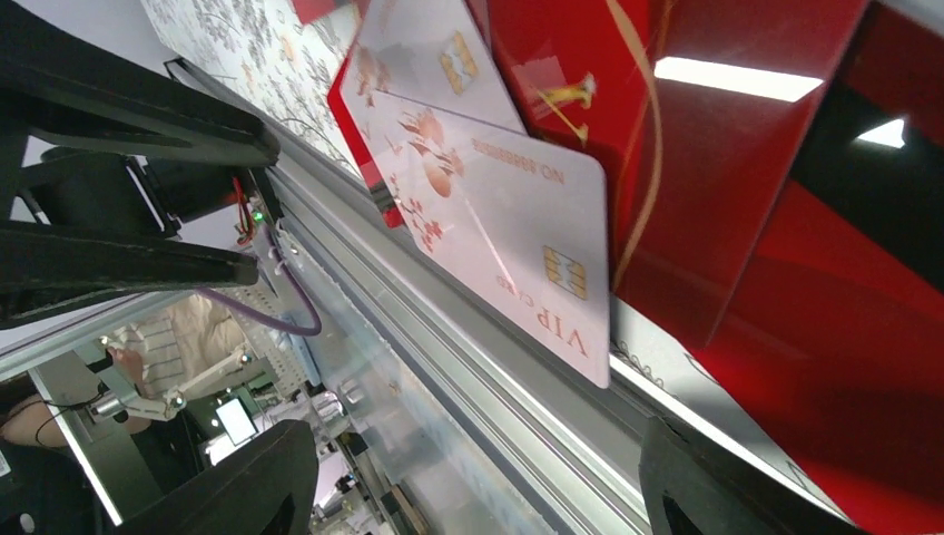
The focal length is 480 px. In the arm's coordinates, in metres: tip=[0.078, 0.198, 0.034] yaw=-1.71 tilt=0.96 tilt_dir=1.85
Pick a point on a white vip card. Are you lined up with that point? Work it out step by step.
White vip card: pixel (500, 194)
Spot straight below the gripper: (586, 367)
Error right in the picture ≈ -0.030 m
Error up in the picture ≈ 0.030 m
Picture right, in the arm's axes = (cos(yaw), sin(yaw)) = (cos(-1.71), sin(-1.71)) = (-0.139, -0.990)
Picture up, in the arm's axes = (-sin(yaw), cos(yaw)) = (0.990, -0.139)
Move = error right × picture right + error up × picture up = -0.030 × (-0.139, -0.990) + 0.030 × (0.990, -0.139) = (0.034, 0.026) m
Goal = tip + move = (0.078, 0.198) + (0.034, 0.026) = (0.112, 0.224) m
Length of the move = √(0.034² + 0.026²) = 0.043 m
Lined up (within 0.02 m)? 0.043 ≥ 0.02, so no
